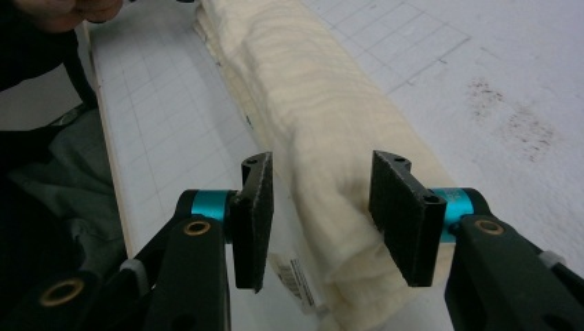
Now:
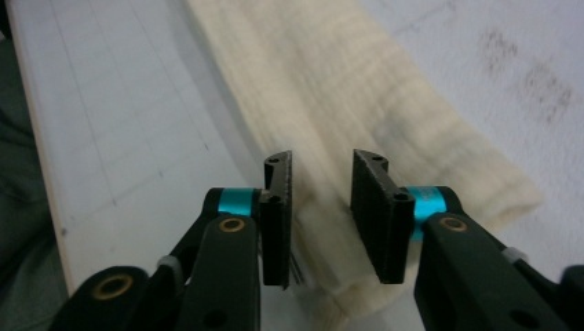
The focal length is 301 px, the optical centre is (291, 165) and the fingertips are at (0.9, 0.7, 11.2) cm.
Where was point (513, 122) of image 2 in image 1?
[498, 162]
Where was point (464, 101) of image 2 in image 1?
[454, 145]
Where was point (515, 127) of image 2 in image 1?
[501, 167]
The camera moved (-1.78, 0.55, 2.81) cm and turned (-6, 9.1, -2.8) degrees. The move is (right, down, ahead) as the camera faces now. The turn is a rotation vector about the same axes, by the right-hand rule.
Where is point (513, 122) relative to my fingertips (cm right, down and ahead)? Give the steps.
In image 1: (498, 162)
Lens distortion: small
With the camera's turn undone = (498, 162) rotated by (6, -9.1, 2.8) degrees = (435, 140)
Shift in x = 435 - 513 = -78 px
Pixels from centre = 435 - 291 = 144 px
Depth = (focal length * move right - pixels from centre * move ahead) / shift = (301 * (-1.78) - 144 * 2.81) / (-78) = (-535.78 - 404.64) / (-78) = -940.42 / (-78) = 12.1 cm
Right of the camera = (x - centre x) * depth / focal length = (513 - 291) * 12.1 / 301 = 8.9 cm
Down from the camera = (y - centre y) * depth / focal length = (122 - 165) * 12.1 / 301 = -1.7 cm
Offset = (right, down, depth) - fingertips = (8.9, -1.7, 12.1) - (0.9, 0.7, 11.2) = (8.0, -2.4, 0.9) cm
Between the fingers? no
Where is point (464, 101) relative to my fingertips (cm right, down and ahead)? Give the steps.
In image 1: (454, 145)
Lens distortion: small
With the camera's turn undone = (454, 145) rotated by (6, -9.1, 2.8) degrees = (399, 122)
Shift in x = 399 - 464 = -65 px
Pixels from centre = 399 - 291 = 108 px
Depth = (focal length * move right - pixels from centre * move ahead) / shift = (301 * (-1.78) - 108 * 2.81) / (-65) = (-535.78 - 303.48) / (-65) = -839.26 / (-65) = 12.9 cm
Right of the camera = (x - centre x) * depth / focal length = (464 - 291) * 12.9 / 301 = 7.4 cm
Down from the camera = (y - centre y) * depth / focal length = (101 - 165) * 12.9 / 301 = -2.7 cm
Offset = (right, down, depth) - fingertips = (7.4, -2.7, 12.9) - (0.9, 0.7, 11.2) = (6.5, -3.4, 1.7) cm
Between the fingers? no
